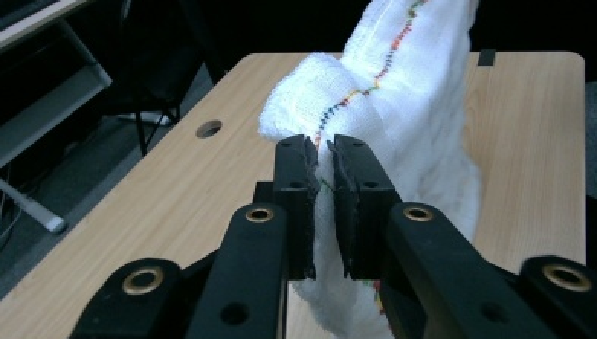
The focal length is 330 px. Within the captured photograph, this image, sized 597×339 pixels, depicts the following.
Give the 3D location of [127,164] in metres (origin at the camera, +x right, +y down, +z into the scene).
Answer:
(-0.928, -0.029, 1.781)

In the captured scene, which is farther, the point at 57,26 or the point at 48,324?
the point at 57,26

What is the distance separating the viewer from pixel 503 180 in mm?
356

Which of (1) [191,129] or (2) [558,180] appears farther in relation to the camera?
(1) [191,129]

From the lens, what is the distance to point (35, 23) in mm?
1299

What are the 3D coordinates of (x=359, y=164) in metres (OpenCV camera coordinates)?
(0.017, -0.001, 0.092)

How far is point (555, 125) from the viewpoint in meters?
0.389

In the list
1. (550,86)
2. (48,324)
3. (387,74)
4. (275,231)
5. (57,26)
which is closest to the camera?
(275,231)

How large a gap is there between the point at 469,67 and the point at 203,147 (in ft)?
1.435

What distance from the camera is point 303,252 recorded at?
84 mm

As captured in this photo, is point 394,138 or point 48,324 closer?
point 394,138

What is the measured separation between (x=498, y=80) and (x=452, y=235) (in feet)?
1.642

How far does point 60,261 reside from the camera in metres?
0.445

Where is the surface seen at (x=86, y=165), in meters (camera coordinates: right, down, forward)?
(-1.222, -0.022, 1.883)

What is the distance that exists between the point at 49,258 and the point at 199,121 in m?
0.309

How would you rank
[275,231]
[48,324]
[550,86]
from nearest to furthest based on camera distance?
[275,231] < [48,324] < [550,86]

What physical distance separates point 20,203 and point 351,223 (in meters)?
2.134

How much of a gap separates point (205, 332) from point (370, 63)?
16.2 cm

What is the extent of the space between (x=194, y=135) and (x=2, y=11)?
1.445m

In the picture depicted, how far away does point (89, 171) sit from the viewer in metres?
1.830

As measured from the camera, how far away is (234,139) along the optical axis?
1.758 ft

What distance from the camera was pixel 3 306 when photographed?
415mm

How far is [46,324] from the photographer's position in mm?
377
